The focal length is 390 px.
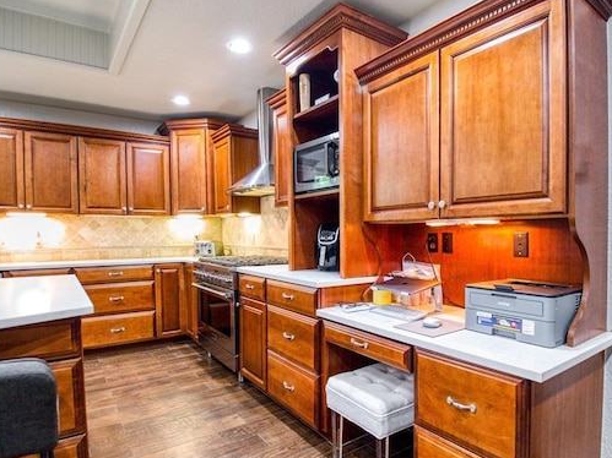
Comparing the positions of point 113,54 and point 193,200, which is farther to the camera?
point 193,200

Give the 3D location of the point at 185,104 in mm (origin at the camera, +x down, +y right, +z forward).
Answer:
(-1331, -1273, 4368)

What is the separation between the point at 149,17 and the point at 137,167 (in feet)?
7.37

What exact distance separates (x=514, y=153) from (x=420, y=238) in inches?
35.4

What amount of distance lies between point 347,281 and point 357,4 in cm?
164

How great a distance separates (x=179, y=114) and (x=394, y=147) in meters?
3.47

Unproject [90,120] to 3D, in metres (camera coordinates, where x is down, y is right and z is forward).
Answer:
(-1.21, -2.41, 4.66)

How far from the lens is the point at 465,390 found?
1.29 m

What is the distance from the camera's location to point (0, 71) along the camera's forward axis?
11.5 feet

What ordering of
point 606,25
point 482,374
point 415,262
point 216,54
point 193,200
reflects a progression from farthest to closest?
point 193,200 > point 216,54 > point 415,262 > point 606,25 > point 482,374

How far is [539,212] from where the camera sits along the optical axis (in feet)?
4.56

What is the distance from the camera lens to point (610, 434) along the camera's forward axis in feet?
4.84

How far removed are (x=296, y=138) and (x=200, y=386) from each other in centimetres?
206

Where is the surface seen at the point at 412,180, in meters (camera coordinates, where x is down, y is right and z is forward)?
(-0.25, 0.55, 1.94)

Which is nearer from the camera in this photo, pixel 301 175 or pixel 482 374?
pixel 482 374

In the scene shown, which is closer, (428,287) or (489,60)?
(489,60)

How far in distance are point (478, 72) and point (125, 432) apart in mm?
2769

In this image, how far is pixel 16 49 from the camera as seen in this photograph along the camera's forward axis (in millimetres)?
3044

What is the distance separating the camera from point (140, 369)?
3.55 meters

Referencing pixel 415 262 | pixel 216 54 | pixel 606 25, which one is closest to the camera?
pixel 606 25

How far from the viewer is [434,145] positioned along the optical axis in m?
1.81

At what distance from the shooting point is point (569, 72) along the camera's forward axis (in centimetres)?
133

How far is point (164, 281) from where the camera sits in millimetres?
4292
